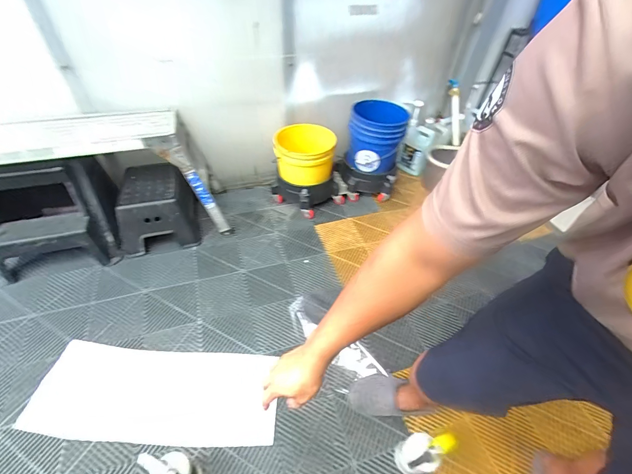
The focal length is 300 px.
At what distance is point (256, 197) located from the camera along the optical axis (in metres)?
1.734

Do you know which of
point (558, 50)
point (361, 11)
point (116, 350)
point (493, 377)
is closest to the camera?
point (558, 50)

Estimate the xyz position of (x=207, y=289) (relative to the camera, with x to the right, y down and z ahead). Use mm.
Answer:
(-454, 221, 1256)

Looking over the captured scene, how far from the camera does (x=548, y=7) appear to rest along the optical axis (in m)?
1.320

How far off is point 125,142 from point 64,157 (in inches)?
9.66

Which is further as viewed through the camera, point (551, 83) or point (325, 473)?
point (325, 473)

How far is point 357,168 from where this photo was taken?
1.549 m

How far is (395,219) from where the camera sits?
1.575 meters

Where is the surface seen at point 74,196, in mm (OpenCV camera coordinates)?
(-1011, -171, 1251)

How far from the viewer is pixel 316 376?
45.3 cm

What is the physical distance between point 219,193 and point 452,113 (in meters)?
1.385

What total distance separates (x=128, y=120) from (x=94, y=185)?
0.302 meters

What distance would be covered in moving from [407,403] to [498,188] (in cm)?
80.5

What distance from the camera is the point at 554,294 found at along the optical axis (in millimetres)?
465

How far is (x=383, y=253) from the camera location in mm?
371

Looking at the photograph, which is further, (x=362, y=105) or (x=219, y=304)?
(x=362, y=105)

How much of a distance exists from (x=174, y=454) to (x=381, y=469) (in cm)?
59.5

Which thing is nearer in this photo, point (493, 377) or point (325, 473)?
point (493, 377)

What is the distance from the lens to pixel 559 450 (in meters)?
0.915

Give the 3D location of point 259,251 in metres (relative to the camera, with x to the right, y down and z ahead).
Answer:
(-0.265, 0.070, 1.408)

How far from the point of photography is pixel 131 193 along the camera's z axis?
4.395ft

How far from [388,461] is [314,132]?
4.528ft

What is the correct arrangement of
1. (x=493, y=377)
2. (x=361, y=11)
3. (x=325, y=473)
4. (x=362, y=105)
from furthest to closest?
(x=362, y=105) > (x=361, y=11) > (x=325, y=473) > (x=493, y=377)
